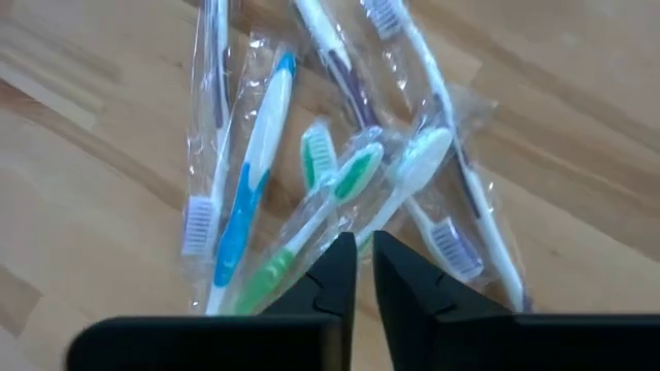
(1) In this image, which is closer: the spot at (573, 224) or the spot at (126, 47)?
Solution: The spot at (573, 224)
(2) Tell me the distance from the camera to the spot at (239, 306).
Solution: 17.1 cm
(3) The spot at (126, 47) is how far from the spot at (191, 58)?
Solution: 3.9 cm
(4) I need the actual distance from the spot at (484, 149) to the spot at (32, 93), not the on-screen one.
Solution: 24.6 cm
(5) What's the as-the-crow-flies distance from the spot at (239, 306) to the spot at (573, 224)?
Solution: 16.6 cm
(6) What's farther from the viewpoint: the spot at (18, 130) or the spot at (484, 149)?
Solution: The spot at (18, 130)
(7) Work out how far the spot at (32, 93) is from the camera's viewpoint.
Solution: 18.7 cm
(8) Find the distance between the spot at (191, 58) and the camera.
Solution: 17.5 cm
